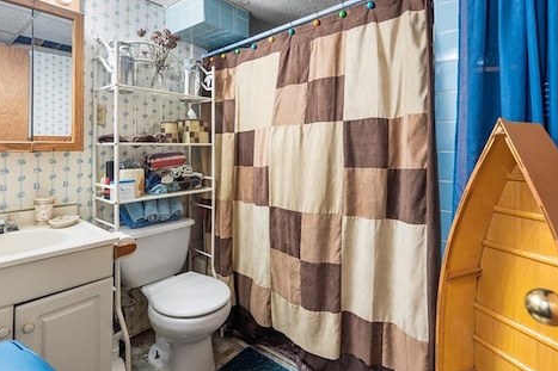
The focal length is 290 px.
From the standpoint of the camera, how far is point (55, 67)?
1.53m

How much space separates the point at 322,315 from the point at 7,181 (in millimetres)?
1727

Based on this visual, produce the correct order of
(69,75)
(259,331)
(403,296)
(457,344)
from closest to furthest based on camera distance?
1. (457,344)
2. (403,296)
3. (69,75)
4. (259,331)

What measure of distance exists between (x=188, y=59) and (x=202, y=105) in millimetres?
345

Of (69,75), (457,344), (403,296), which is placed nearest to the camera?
(457,344)

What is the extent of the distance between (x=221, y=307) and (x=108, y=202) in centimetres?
88

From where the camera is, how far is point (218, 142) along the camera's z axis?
2.06 metres

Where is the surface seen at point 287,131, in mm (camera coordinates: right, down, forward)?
(49, -315, 1632)

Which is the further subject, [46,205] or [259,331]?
[259,331]

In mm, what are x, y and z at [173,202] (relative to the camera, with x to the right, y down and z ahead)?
(-696, 99, 1947)

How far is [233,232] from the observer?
80.1 inches

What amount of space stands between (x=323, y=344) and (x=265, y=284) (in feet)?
1.51

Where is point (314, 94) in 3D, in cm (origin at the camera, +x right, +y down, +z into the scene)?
(19, -49, 151)

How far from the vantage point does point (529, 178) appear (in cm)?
71

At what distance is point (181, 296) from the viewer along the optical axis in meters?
1.66

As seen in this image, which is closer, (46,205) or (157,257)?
(46,205)

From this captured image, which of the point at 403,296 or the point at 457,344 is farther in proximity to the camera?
the point at 403,296

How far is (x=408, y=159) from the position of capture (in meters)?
1.26

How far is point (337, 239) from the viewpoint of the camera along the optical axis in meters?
1.49

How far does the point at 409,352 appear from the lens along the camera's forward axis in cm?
131

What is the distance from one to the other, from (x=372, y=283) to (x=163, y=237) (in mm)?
1250

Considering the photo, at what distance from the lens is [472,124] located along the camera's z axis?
100 cm

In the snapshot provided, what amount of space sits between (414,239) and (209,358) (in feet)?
4.28
